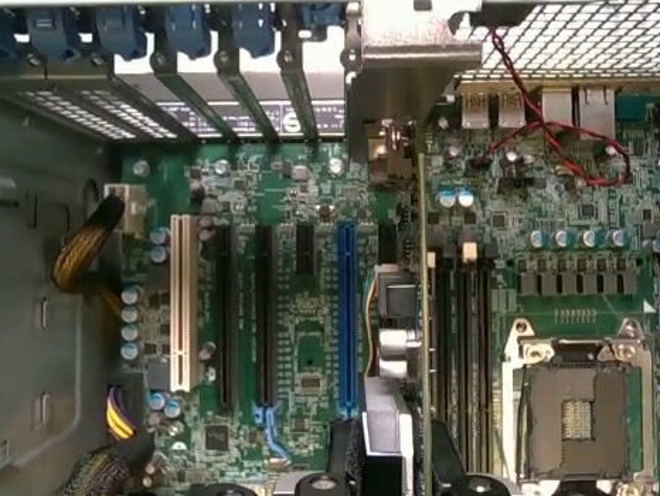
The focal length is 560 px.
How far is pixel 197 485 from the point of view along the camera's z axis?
285 millimetres

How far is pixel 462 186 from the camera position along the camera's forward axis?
0.284 metres

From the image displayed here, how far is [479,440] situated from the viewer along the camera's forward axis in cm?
28.1

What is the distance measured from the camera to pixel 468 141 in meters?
0.283

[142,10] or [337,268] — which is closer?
[142,10]

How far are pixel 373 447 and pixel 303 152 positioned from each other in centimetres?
19.5

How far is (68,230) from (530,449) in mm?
246

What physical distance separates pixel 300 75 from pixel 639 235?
201 millimetres

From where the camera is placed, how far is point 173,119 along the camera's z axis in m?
0.243

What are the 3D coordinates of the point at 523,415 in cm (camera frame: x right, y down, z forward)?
(9.8, 8.5, 28.1)

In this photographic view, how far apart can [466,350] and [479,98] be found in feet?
0.410

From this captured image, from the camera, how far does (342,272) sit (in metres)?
0.280

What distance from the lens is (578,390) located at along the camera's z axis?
279 mm

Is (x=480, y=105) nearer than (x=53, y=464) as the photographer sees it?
No

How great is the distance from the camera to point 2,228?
0.204 meters

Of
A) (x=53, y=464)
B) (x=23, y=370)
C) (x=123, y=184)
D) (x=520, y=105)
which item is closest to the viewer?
(x=23, y=370)

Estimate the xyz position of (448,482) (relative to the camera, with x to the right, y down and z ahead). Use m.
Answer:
(0.022, 0.043, 0.102)

